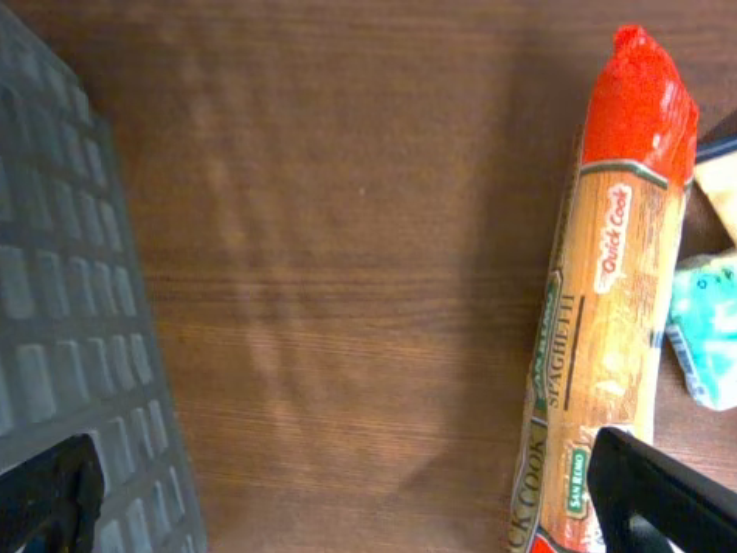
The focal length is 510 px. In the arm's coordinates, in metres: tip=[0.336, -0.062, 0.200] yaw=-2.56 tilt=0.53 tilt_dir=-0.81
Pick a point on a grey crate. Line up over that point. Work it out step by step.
Grey crate: at (5, 350)
Spot straight below the gripper: (385, 359)
Offset right in the picture: about -0.125 m
Offset up in the picture: about 0.014 m
Picture right, in the arm's axes = (cos(yaw), sin(yaw)) = (cos(-2.56), sin(-2.56)) = (-0.836, -0.549)
Picture up, in the arm's axes = (-sin(yaw), cos(yaw)) = (0.549, -0.836)
Move = offset right * picture right + offset up * picture up = -0.125 * (-0.836, -0.549) + 0.014 * (0.549, -0.836) = (0.112, 0.057) m
Goal = tip + move = (0.336, -0.062) + (0.112, 0.057) = (0.448, -0.005) m
Distance to move = sqrt(0.112^2 + 0.057^2) = 0.126 m
Lined up already (within 0.02 m)? 0.126 >= 0.02, so no
